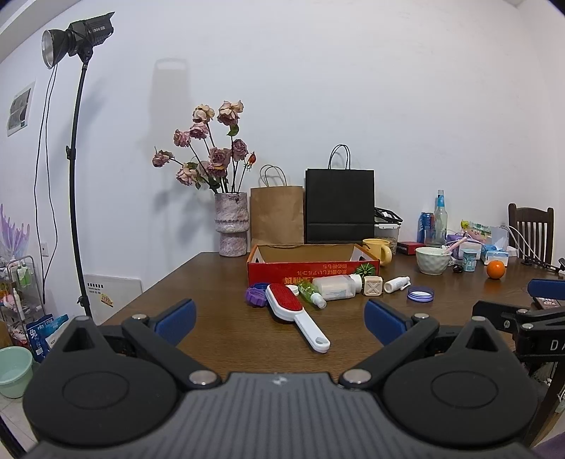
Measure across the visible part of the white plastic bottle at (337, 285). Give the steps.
Actual span ≈ 5.5 cm
Opposite edges: (336, 275), (339, 299)
Span in the image = √((339 − 336)² + (299 − 275)²) = 24 px
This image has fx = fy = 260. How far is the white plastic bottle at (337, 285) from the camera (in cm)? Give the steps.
Distance = focal length × actual span ÷ span in the image = 260 × 5.5 ÷ 24 = 59.6 cm
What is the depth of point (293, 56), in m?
0.939
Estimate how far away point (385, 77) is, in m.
0.931
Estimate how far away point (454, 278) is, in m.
0.649
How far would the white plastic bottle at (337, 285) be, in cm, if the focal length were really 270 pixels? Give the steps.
Distance = focal length × actual span ÷ span in the image = 270 × 5.5 ÷ 24 = 61.9 cm
